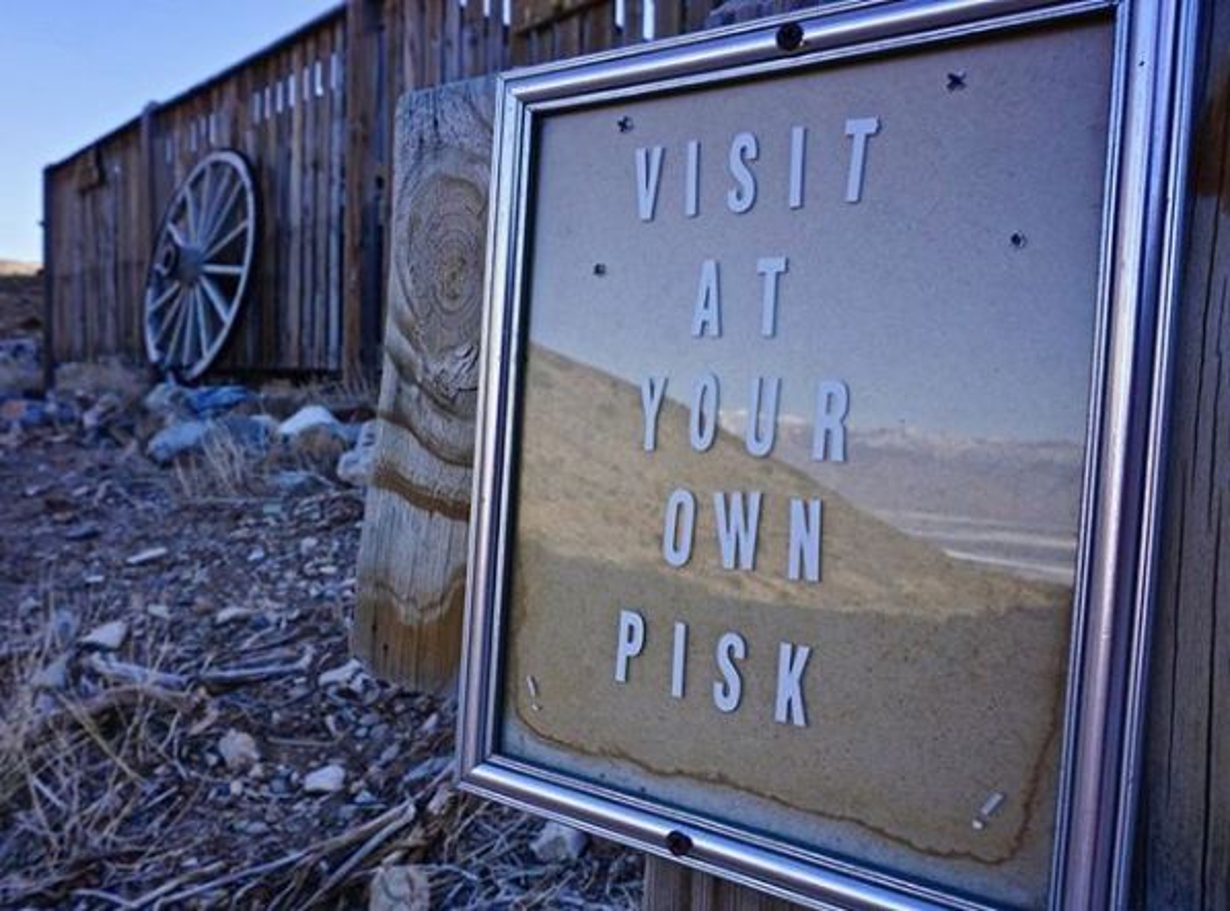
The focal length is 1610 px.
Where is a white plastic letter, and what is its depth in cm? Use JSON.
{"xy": [729, 673], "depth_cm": 90.9}
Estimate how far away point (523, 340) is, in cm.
99.9
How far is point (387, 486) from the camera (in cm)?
117.9
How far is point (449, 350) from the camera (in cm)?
112.9
